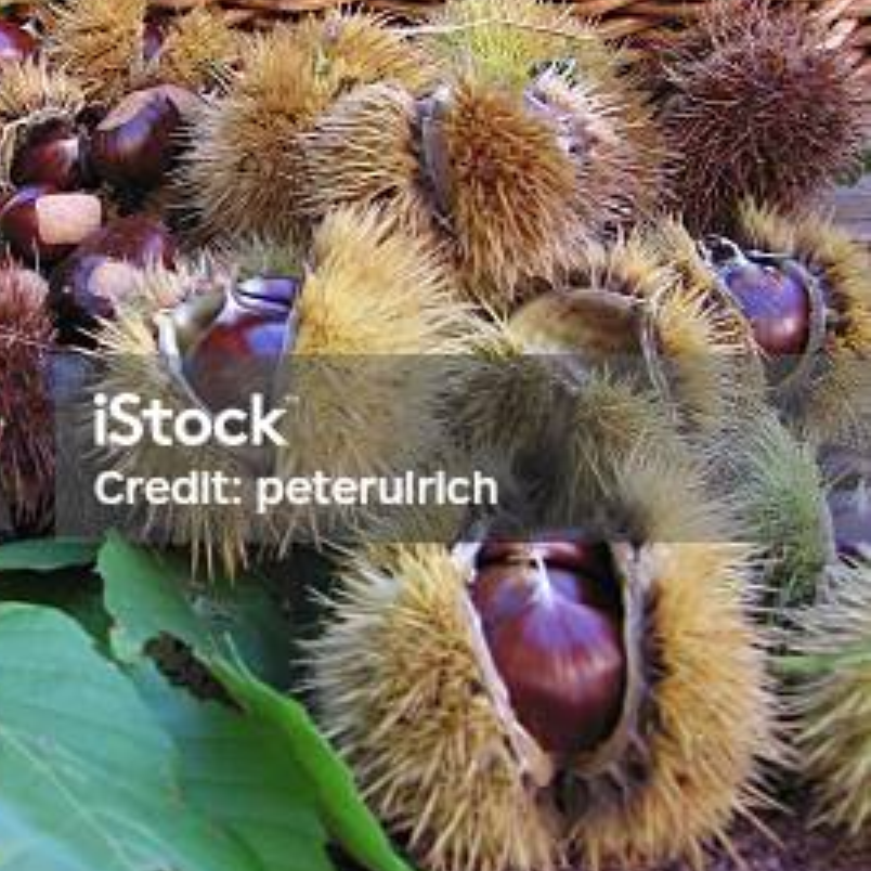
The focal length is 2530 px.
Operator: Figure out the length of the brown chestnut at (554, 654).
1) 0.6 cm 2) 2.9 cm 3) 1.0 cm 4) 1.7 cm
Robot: 2
